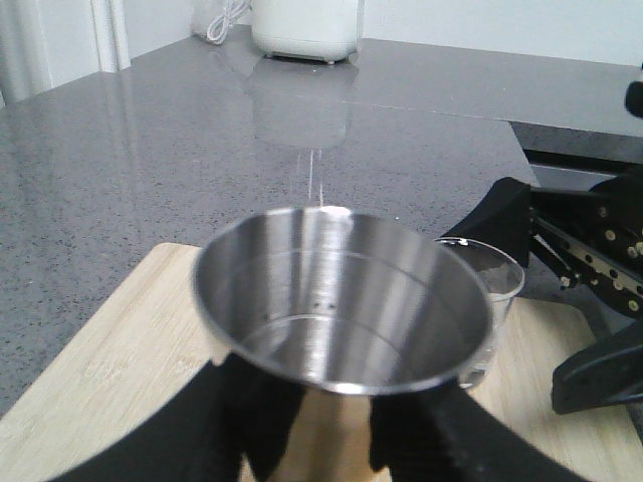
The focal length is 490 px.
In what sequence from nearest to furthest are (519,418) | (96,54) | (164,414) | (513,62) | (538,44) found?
1. (164,414)
2. (519,418)
3. (96,54)
4. (513,62)
5. (538,44)

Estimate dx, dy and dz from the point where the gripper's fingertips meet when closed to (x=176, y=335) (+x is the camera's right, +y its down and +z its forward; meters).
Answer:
(-0.076, 0.027, 0.144)

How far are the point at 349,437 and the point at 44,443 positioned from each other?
0.188 meters

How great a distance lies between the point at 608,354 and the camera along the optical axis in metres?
0.193

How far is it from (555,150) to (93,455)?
768 millimetres

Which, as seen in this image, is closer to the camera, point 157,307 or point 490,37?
point 157,307

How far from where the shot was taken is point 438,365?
0.094 meters

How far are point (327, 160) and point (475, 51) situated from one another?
831mm

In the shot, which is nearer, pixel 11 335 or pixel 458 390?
pixel 458 390

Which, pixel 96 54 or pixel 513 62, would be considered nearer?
pixel 96 54

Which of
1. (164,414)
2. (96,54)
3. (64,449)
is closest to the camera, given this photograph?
(164,414)

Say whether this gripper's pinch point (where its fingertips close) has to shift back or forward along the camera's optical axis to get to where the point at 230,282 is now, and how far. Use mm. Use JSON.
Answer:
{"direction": "back", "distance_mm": 28}

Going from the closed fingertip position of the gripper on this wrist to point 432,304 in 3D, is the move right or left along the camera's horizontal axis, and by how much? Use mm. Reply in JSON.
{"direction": "right", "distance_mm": 20}

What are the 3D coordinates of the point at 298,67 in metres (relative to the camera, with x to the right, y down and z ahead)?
(-0.043, -0.282, 0.915)

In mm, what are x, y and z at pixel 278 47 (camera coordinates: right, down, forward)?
(-81, -323, 928)

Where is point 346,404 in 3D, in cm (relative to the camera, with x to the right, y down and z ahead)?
(0.3, 2.2, 6.0)

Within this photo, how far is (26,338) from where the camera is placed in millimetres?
274

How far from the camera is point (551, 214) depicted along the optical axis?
285 millimetres

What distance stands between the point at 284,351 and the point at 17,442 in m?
0.164

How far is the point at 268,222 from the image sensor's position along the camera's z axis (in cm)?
9.7

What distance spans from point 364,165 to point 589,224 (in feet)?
0.947

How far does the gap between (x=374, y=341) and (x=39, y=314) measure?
0.264m

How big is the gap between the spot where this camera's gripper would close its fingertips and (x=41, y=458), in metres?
0.148

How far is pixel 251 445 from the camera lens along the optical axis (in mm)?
79

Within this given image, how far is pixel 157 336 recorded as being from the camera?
0.258 m

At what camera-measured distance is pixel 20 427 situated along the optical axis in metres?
0.206

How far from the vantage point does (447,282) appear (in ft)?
0.278
